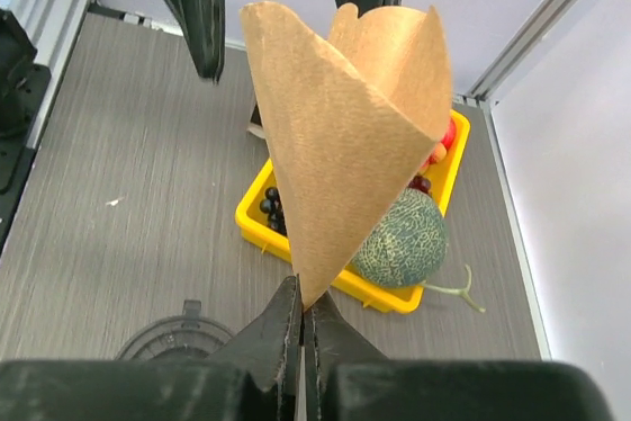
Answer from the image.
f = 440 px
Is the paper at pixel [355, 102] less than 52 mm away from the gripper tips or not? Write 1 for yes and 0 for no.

0

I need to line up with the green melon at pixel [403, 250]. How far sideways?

Around 10.0 cm to the right.

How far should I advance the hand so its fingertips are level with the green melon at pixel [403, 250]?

About 20.9 cm along the axis.

